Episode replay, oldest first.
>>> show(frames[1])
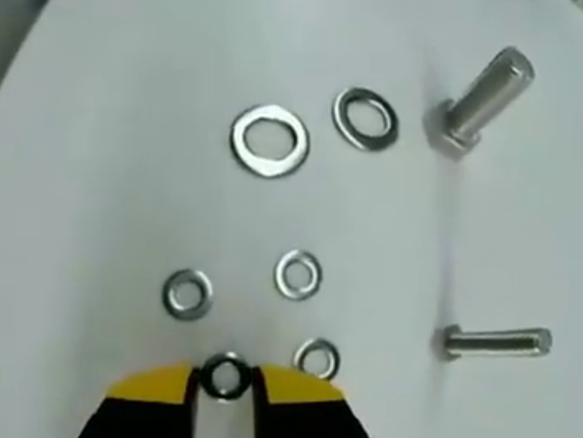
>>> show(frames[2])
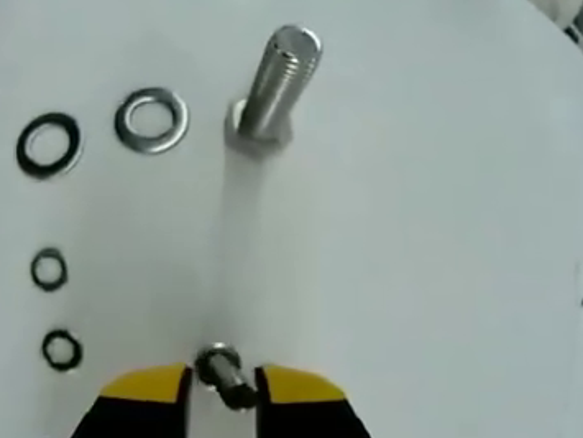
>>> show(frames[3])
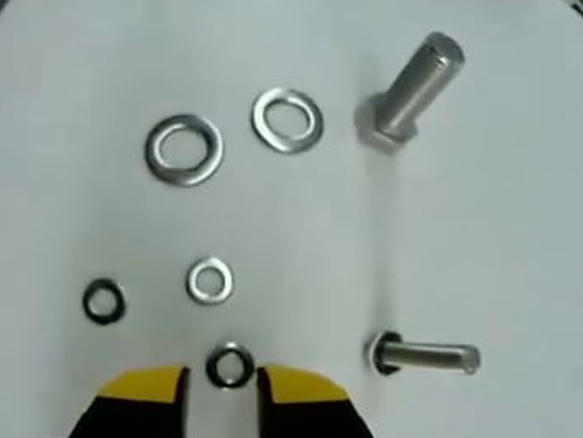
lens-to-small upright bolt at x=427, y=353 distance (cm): 10.5
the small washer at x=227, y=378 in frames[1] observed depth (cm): 11.9
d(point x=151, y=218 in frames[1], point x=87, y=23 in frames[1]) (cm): 12.8
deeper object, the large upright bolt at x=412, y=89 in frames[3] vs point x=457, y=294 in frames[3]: point x=457, y=294 in frames[3]
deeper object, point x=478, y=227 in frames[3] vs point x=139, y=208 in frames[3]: point x=478, y=227 in frames[3]
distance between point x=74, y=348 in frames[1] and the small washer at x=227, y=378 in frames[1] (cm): 6.0
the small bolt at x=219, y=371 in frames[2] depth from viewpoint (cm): 12.1
